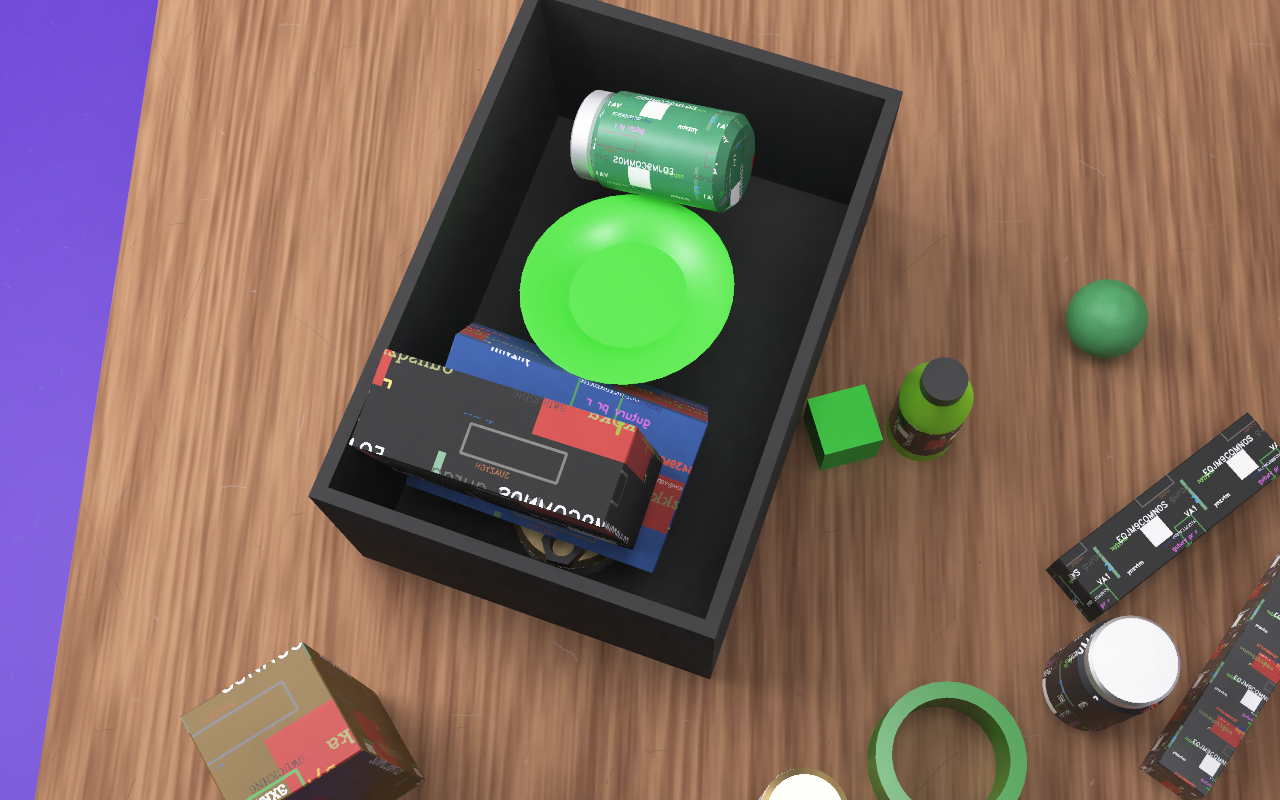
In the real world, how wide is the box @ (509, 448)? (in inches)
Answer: 2.8
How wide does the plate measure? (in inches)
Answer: 5.5
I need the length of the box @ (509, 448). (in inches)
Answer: 7.2
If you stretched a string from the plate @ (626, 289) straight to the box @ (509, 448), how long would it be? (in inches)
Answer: 6.9
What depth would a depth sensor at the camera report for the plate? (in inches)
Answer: 40.3
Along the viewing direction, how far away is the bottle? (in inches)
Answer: 40.5
